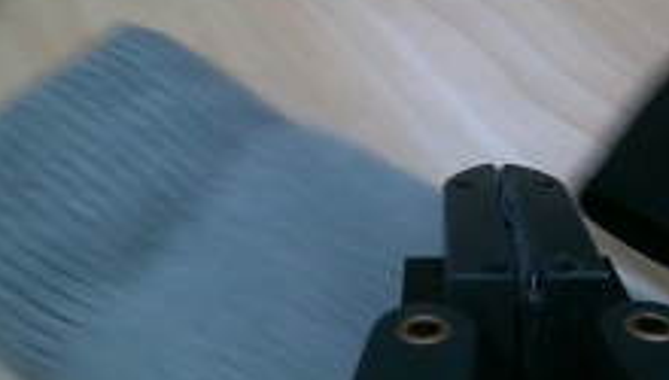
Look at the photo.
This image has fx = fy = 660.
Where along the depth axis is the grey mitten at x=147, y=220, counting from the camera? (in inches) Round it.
Relative to the camera, the grey mitten at x=147, y=220 sits at a depth of 7 in.
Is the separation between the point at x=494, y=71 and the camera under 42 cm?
Yep.
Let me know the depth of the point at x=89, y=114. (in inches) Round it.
Looking through the camera, the point at x=89, y=114 is about 8 in away.
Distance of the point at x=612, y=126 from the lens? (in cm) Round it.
The point at x=612, y=126 has a depth from the camera of 18 cm.
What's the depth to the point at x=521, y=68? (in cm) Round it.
The range from the camera to the point at x=521, y=68 is 19 cm.
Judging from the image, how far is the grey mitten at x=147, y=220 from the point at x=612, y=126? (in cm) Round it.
The vector from the grey mitten at x=147, y=220 to the point at x=612, y=126 has a length of 13 cm.
